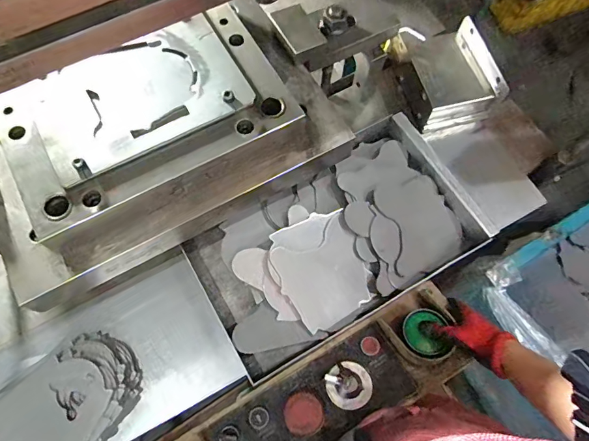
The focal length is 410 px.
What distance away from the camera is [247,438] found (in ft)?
1.970

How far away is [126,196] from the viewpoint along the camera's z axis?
44.9 cm

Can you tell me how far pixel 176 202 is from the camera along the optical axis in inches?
19.18

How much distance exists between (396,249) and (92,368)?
0.428m

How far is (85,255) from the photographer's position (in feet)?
1.541

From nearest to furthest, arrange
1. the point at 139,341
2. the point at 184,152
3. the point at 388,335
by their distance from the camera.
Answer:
1. the point at 184,152
2. the point at 139,341
3. the point at 388,335

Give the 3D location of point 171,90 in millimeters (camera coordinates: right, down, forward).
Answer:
(-148, -155, 494)

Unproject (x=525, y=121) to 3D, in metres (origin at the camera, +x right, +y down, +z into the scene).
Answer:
(0.405, -0.173, 0.735)

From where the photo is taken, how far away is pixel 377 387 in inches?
24.80

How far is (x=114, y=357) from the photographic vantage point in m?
0.536

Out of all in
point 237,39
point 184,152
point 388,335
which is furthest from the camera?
point 388,335

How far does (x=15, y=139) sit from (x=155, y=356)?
1.071ft

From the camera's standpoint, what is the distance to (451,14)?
2.284 meters

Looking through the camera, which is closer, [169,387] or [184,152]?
[184,152]

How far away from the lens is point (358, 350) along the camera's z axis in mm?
646

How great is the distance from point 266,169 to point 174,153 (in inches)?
4.35

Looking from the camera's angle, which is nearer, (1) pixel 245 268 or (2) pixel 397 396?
(1) pixel 245 268

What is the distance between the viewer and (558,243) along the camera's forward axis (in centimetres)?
116.6

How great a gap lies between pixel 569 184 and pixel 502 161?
0.754m

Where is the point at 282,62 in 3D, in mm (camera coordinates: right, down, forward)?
(-17, -218, 576)

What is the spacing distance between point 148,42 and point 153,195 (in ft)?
0.652

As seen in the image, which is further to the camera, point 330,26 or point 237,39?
point 330,26

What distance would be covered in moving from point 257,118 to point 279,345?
0.298 meters
